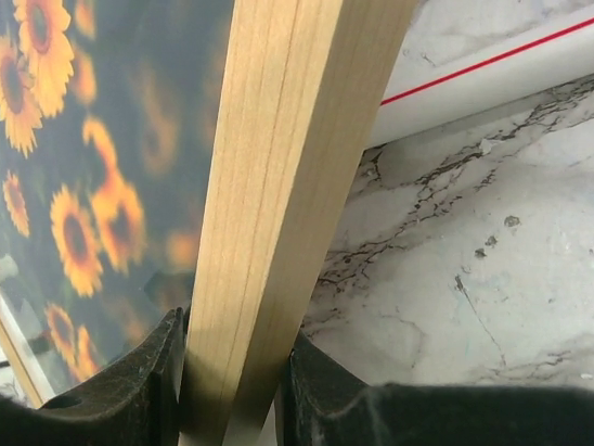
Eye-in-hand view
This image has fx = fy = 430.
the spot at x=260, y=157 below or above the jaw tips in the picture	Above
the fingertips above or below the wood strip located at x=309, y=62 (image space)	Below
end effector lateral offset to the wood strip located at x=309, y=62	Right: 0.016m
